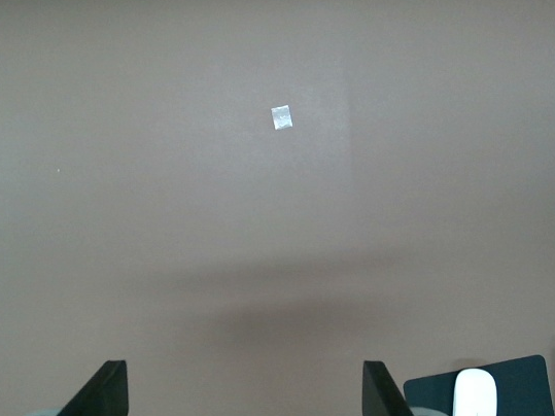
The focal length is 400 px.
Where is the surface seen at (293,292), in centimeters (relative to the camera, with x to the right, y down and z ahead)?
(2.4, 12.3, 57.5)

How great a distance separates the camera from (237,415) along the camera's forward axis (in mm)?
590

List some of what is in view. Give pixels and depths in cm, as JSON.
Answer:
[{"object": "white mouse", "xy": [474, 404], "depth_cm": 55.3}]

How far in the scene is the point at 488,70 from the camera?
0.548 metres

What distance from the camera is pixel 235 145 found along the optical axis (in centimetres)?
56.3

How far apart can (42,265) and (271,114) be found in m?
0.402

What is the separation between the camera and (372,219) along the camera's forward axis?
0.566 m

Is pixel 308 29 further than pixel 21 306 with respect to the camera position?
No

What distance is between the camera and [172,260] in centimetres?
57.6

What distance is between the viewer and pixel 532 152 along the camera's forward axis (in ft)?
1.821

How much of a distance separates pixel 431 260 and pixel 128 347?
18.27 inches

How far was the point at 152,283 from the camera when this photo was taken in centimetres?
57.9

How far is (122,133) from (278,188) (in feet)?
0.774

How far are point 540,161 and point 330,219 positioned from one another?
301mm

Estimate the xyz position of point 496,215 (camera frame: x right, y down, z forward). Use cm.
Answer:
(30.8, 1.1, 56.2)

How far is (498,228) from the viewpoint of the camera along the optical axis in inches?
22.17
